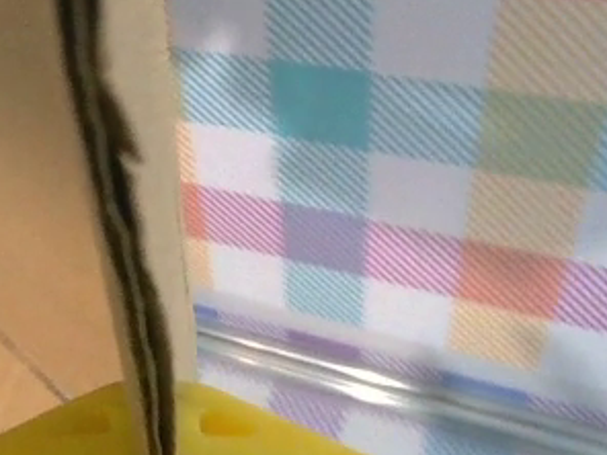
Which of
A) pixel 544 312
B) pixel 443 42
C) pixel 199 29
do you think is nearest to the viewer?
pixel 443 42

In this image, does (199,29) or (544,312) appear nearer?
(199,29)

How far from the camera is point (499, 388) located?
3.084 ft

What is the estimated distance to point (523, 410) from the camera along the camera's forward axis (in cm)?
95.1

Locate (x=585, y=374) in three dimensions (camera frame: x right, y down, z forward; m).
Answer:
(0.272, 0.141, 0.881)

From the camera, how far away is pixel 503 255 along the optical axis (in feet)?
2.59

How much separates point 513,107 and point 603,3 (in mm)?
110

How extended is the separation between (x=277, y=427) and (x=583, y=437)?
92.0 cm

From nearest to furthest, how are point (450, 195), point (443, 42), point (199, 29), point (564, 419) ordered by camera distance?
point (443, 42)
point (199, 29)
point (450, 195)
point (564, 419)

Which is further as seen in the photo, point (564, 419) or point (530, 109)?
point (564, 419)

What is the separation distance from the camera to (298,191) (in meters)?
0.80

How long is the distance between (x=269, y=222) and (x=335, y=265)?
0.08 metres

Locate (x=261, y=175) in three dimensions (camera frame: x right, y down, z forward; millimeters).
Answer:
(-42, -52, 799)

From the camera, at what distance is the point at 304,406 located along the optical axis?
980 millimetres

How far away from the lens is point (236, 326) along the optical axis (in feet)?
3.31

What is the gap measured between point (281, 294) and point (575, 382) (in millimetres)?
306

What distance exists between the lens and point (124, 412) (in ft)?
0.27

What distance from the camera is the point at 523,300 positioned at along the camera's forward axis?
82.6 centimetres

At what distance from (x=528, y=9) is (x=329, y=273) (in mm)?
375

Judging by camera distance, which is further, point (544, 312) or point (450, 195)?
point (544, 312)

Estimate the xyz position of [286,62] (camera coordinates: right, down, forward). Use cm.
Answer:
(-1.5, -14.1, 68.7)

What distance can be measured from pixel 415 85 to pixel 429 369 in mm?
395

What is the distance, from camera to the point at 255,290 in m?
0.94
